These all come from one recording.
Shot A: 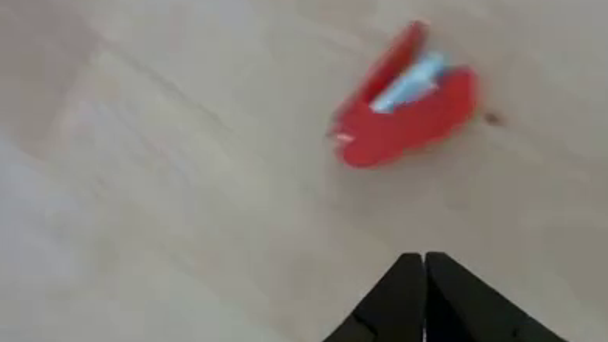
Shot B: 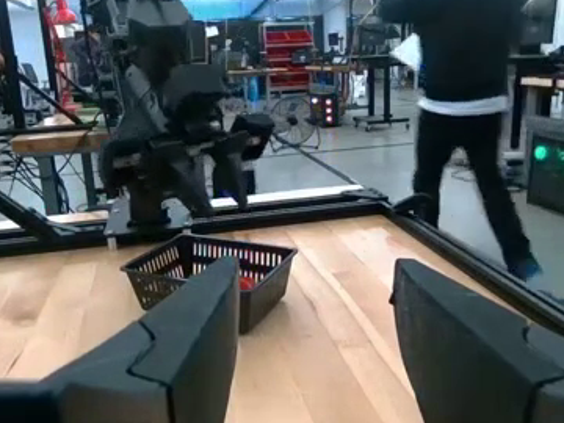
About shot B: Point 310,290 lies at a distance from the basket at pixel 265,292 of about 8 centimeters.
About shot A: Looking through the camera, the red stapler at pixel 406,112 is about 13 centimeters away.
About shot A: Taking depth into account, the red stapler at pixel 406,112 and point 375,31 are 3 centimeters apart.
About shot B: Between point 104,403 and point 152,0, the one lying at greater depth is point 152,0.
